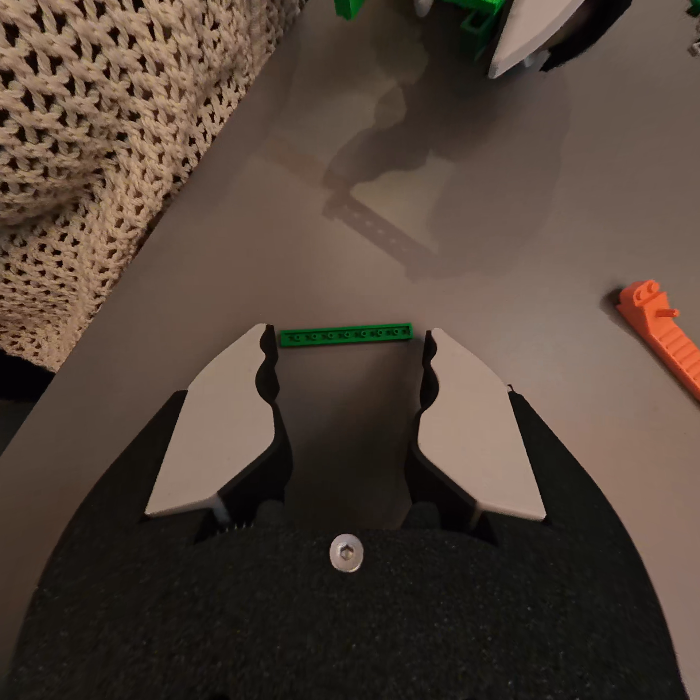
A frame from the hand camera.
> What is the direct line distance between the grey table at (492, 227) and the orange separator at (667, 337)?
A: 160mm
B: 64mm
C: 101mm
C: 101mm
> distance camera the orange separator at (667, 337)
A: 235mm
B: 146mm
B: 146mm
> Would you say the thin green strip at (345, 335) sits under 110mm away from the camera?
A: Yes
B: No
B: No
